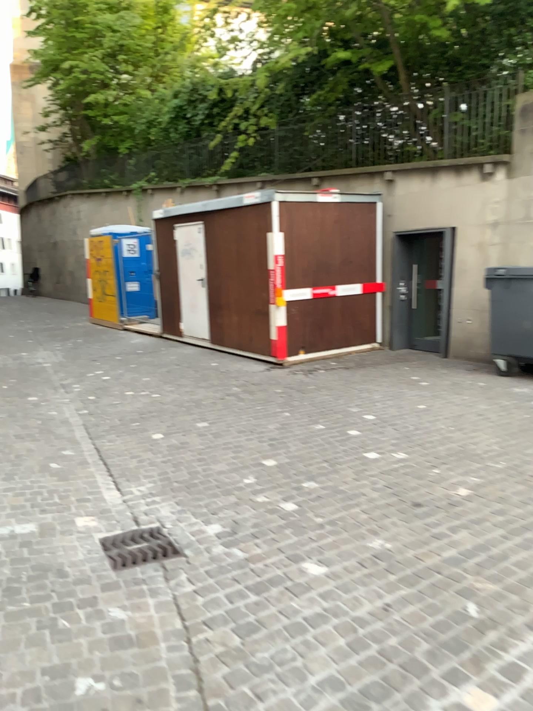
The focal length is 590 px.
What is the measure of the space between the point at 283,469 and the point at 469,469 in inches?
52.7

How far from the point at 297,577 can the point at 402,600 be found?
519 mm

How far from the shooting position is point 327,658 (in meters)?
2.29

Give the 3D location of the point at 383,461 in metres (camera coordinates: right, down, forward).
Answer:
(0.88, 0.82, 4.48)

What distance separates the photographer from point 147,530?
3.51 m

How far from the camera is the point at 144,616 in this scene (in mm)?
2578

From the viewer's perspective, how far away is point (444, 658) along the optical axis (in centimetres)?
225

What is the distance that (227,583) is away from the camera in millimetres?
2859

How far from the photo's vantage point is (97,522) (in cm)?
361

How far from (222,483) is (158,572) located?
124 centimetres

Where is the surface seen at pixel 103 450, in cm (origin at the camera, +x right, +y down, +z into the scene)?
(-137, 80, 491)

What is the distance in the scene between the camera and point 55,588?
2.80m

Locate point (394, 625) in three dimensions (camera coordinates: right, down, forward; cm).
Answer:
(53, 113, 247)

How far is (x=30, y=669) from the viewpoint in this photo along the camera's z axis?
2.22 m

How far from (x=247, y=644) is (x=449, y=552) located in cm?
123

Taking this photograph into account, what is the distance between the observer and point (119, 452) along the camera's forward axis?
15.9 ft
